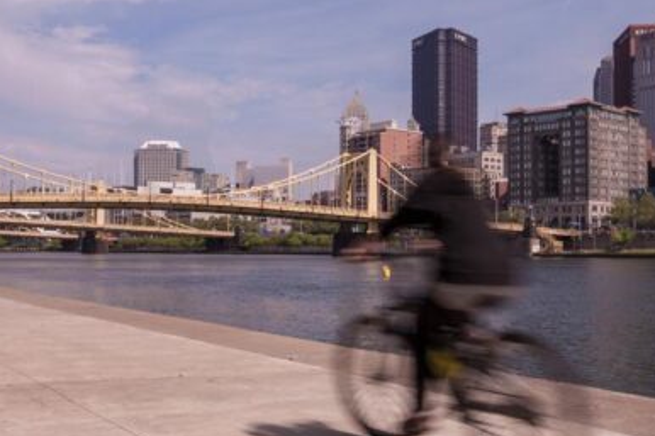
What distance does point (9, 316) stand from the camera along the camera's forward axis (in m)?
14.6

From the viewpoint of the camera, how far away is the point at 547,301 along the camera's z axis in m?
33.3

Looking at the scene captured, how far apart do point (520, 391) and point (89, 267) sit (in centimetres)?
7140

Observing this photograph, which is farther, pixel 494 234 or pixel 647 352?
pixel 647 352

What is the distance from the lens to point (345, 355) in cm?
559

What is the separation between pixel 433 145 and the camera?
5.17 meters

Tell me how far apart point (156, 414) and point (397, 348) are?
6.33 ft

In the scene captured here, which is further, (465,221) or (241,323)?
(241,323)

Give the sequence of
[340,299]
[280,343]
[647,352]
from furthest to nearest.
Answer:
[340,299] > [647,352] > [280,343]

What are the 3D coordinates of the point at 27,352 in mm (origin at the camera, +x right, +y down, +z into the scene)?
(-3385, 1516, 9659)

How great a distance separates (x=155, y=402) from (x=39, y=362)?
2779 mm

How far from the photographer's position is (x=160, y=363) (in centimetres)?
875

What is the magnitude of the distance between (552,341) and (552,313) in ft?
28.0

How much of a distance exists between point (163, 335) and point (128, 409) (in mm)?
5477

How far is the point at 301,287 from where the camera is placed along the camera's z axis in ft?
134

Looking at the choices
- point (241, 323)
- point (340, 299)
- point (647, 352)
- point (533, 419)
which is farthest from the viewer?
point (340, 299)

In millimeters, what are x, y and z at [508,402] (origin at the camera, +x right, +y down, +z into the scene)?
(924, 948, 4522)

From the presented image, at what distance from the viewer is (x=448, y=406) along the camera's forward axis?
194 inches

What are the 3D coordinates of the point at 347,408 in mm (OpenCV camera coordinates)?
(122, 1211, 5561)

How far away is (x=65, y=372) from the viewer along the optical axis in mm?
8075

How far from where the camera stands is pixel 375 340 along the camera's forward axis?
5220 millimetres

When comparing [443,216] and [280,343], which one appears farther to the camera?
[280,343]

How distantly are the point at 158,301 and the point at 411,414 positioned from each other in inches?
1024
